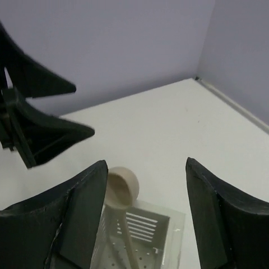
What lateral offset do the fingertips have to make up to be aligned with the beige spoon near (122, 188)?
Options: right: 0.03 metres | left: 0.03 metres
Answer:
left: 0.03 metres
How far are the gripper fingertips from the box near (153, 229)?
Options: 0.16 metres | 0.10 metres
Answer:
0.16 metres
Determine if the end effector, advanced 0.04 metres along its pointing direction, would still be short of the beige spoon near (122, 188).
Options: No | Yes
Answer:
No
